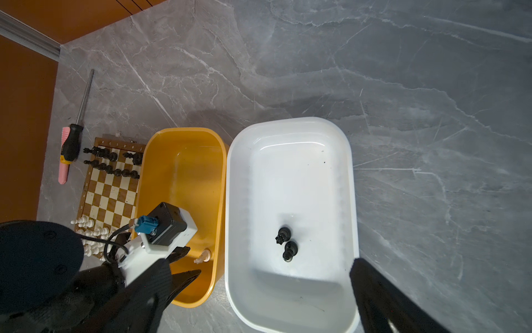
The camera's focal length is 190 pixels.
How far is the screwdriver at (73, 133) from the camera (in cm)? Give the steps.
Real size ~ 22.2 cm
Opposite edges: (66, 164), (87, 80)
Size in pixels = sqrt((87 - 66)**2 + (164 - 80)**2) = 87 px
Distance = focal length * real size / size in pixels = 190 * 22.2 / 87 = 48.5 cm
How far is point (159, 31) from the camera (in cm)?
44.9
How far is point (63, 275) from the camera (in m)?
0.129
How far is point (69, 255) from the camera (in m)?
0.138
